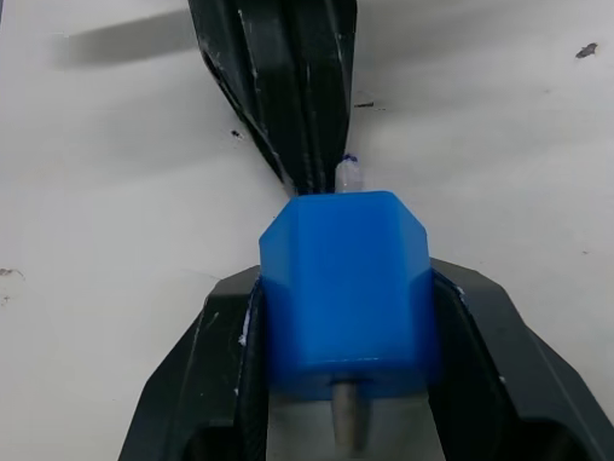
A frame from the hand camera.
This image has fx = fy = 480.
Q1. Measure the surface at (0, 443) to the dark blue block at (347, 294), straight line. Answer in inches. Digits only.
A1. 2.8

Q2. distance from camera to the surface at (525, 121)? Answer in inches. Digits only.
A2. 4.4

Q3. What's the range from the camera to the dark blue block at (347, 294)? Answer in inches. Digits only.
A3. 3.0

